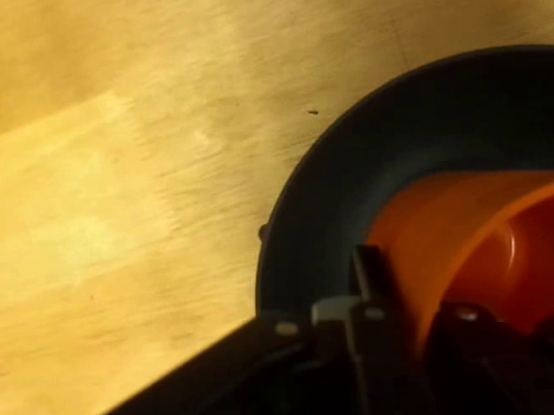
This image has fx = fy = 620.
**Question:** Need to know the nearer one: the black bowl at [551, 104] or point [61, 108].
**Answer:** The black bowl at [551, 104]

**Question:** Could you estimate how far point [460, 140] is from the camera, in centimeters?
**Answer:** 24.8 centimeters

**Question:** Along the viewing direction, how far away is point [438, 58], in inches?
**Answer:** 10.1 inches

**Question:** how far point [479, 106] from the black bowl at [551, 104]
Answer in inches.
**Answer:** 0.9 inches

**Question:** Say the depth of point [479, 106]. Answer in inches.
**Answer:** 8.9 inches

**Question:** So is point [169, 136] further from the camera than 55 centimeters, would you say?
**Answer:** No

